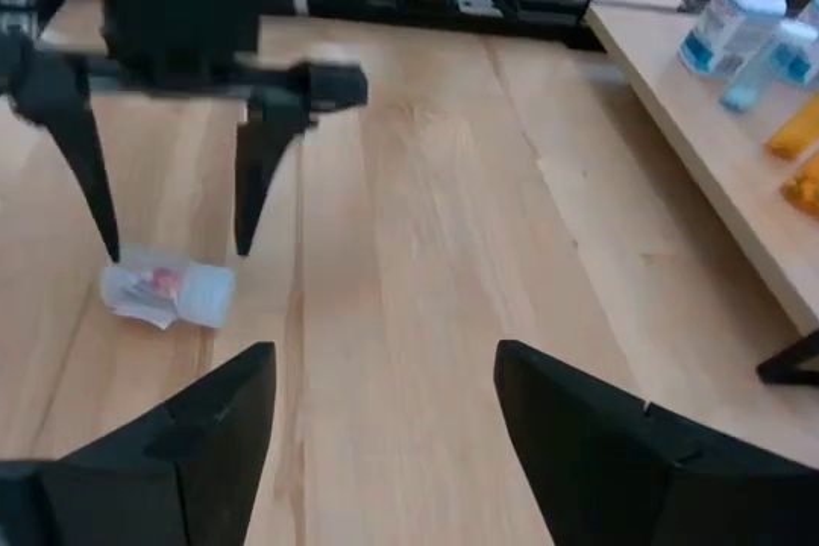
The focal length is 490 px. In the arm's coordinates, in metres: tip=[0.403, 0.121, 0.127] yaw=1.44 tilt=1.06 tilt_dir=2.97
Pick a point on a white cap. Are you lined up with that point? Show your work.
White cap: pixel (792, 32)
Going straight down, the gripper lands at: (335, 516)
Offset right in the picture ≈ 0.311 m
Offset up in the picture ≈ 0.297 m
Picture right, in the arm's axes = (cos(yaw), sin(yaw)) = (cos(1.44), sin(1.44)) = (0.130, 0.991)
Picture up, in the arm's axes = (-sin(yaw), cos(yaw)) = (-0.991, 0.130)
Move = offset right · picture right + offset up · picture up = 0.311 · (0.130, 0.991) + 0.297 · (-0.991, 0.130) = (-0.254, 0.347) m
Goal = tip + move = (0.403, 0.121) + (-0.254, 0.347) = (0.149, 0.468) m
Distance to move = √((-0.254)² + 0.347²) = 0.430 m
Lined up (within 0.02 m)? 0.430 ≥ 0.02, so no
